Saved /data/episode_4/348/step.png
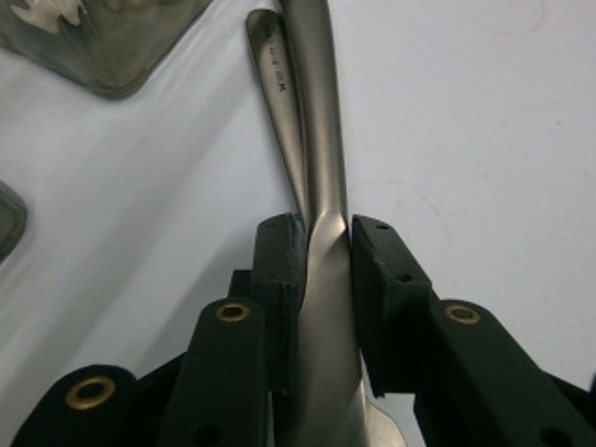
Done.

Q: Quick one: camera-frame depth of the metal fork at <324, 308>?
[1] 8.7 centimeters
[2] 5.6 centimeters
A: 1
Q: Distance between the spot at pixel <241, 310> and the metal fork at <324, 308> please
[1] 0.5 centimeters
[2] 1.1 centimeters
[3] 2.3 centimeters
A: 3
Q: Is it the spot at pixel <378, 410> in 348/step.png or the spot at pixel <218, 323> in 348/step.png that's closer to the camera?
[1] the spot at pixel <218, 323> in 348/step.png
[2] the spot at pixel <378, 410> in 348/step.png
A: 1
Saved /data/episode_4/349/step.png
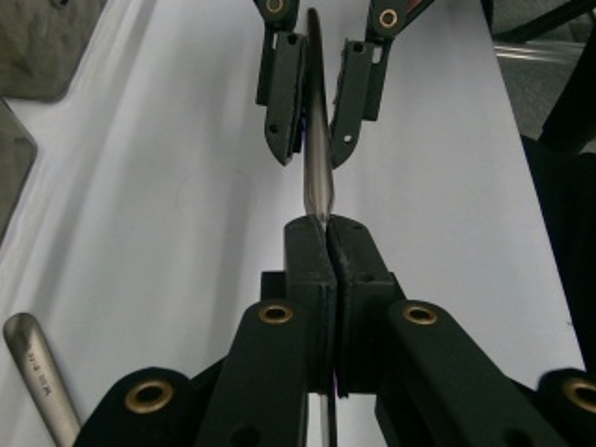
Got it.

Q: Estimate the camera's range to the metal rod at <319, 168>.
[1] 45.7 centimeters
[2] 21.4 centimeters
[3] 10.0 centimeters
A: 3
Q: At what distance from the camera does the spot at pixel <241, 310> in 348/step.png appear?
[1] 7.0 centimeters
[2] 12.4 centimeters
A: 1
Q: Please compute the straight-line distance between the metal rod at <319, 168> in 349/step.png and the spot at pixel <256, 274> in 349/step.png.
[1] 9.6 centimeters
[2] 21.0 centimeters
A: 1
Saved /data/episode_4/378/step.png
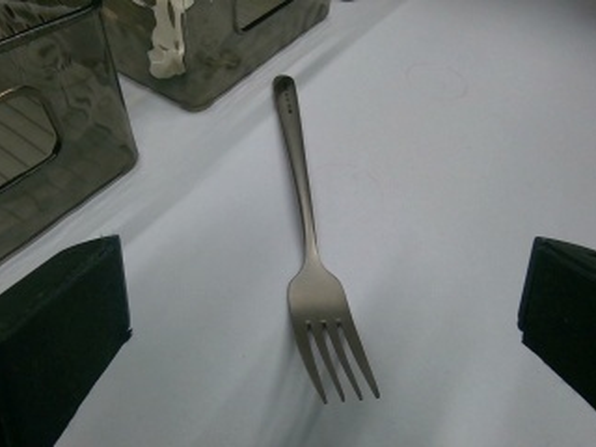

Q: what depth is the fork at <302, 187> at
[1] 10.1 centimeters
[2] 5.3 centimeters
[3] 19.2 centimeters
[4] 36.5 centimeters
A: 3
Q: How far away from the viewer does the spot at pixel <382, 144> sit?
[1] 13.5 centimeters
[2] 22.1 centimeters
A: 2
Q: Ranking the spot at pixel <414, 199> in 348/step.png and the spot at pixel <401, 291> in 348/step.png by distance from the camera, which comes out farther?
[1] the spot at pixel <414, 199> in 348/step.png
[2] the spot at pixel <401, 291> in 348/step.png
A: 1
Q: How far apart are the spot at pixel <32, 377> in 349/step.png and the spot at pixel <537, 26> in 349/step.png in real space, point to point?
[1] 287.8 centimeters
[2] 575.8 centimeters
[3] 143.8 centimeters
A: 3
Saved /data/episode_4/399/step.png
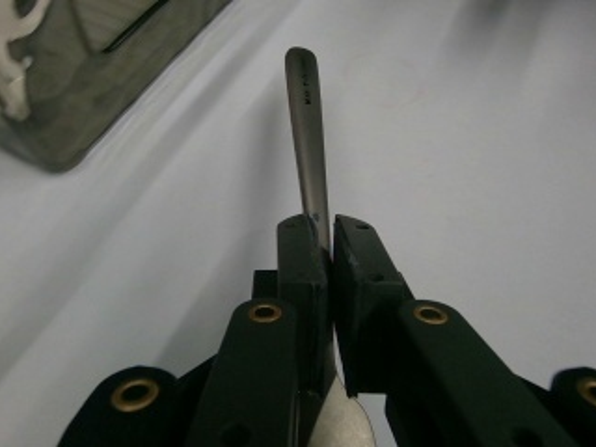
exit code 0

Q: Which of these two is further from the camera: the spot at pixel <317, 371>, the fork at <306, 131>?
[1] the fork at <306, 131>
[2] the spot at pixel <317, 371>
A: 1
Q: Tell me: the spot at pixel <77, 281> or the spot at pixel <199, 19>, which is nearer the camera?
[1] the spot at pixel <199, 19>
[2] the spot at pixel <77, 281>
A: 2
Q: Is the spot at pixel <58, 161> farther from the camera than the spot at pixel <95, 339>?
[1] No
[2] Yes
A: 2
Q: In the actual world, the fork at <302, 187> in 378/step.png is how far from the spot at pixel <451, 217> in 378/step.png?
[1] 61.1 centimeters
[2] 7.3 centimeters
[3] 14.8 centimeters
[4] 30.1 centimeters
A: 2
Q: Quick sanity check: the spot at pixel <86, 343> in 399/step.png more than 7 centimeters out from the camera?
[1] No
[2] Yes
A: 2
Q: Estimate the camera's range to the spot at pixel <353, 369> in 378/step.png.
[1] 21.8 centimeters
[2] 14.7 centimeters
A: 2
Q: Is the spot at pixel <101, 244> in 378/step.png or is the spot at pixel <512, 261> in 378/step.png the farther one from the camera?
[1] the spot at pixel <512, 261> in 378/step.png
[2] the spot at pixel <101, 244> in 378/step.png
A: 1
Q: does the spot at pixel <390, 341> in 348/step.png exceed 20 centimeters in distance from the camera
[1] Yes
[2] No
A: 2
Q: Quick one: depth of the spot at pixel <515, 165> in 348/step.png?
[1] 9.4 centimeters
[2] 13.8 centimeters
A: 2
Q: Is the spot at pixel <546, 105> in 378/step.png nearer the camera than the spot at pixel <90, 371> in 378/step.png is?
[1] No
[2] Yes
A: 1
